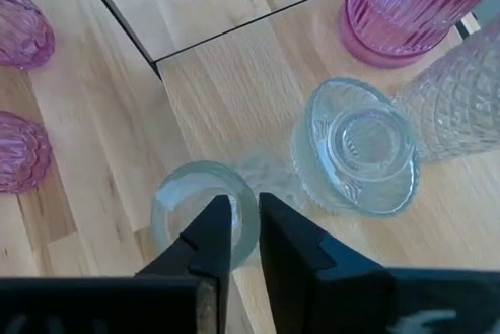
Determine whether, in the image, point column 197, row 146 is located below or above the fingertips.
above
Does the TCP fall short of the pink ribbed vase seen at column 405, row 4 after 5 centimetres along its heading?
yep
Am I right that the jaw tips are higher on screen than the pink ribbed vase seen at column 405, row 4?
nope
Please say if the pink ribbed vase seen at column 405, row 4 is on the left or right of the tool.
right
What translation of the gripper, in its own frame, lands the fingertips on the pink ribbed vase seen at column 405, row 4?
right by 8.4 centimetres, up by 6.7 centimetres and forward by 8.1 centimetres
